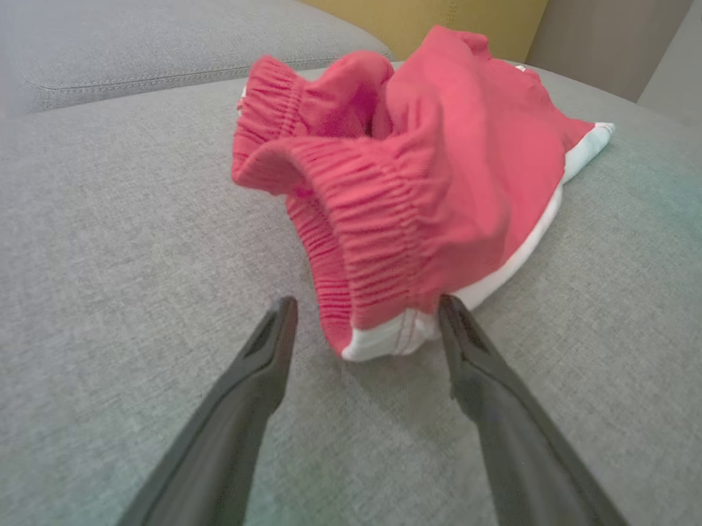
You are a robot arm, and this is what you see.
depth from camera for the point at 3,139
[cm] Digits only.

18.8

How far does the camera sit from the point at 66,371? [cm] Digits only.

10.0

What depth would a depth sensor at the camera report for the point at 299,46? [cm] Digits only.

52.3

How far off is the point at 27,151 from whoever took this picture? [cm] Digits only.

18.2

Find the depth of the point at 222,44. [cm] Digits only.

47.7

